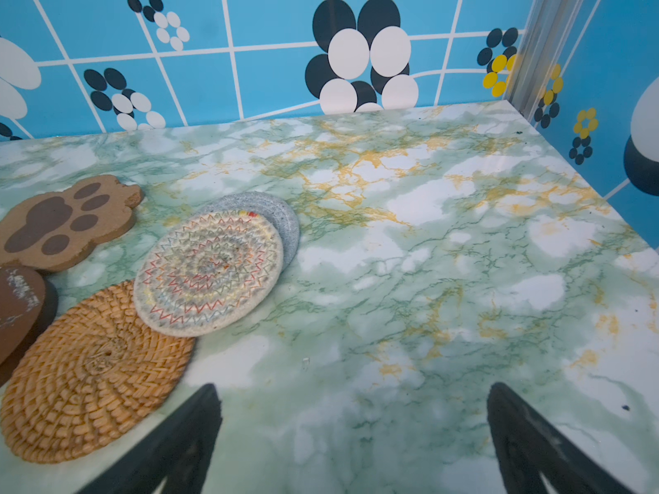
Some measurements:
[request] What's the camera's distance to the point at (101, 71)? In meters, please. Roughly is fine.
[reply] ~0.38m
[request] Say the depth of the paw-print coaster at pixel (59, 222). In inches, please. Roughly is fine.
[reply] ~11in
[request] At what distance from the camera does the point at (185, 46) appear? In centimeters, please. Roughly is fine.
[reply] ~36cm
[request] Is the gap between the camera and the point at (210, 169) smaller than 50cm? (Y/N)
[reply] Y
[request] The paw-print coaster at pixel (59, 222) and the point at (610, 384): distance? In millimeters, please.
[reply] ~434mm
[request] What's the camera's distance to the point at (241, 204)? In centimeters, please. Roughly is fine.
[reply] ~27cm
